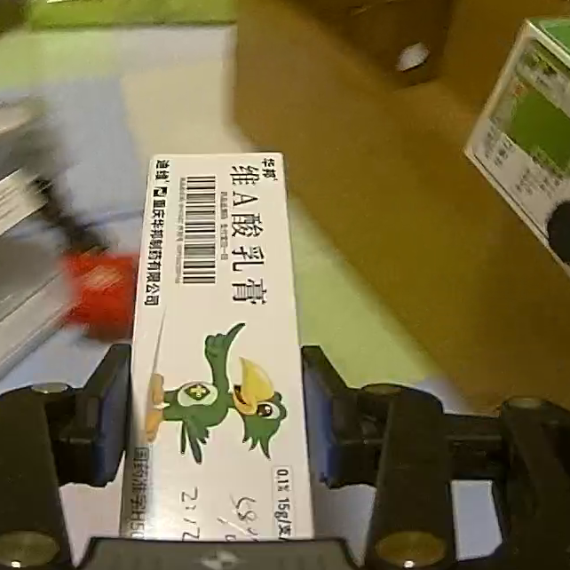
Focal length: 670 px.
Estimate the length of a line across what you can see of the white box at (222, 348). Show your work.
Real span ≈ 3.7 cm
Edge pixels: (133, 350), (298, 347)
Span in pixels = √((298 − 133)² + (350 − 347)²) = 165 px
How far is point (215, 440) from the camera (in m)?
0.129
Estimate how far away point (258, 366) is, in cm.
14.1
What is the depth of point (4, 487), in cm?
7.2
